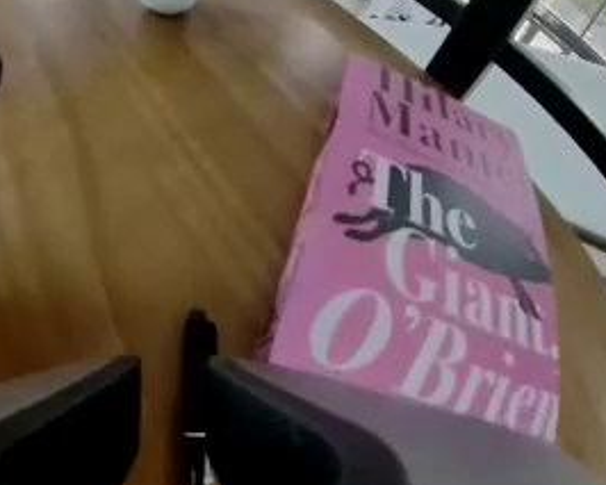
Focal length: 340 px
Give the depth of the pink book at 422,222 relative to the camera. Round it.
0.19 m

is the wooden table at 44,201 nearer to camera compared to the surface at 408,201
yes

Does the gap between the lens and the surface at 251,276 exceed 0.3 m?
no

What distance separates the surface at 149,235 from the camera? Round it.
0.16 m

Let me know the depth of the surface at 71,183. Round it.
0.15 m

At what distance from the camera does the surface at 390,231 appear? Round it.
0.18 m

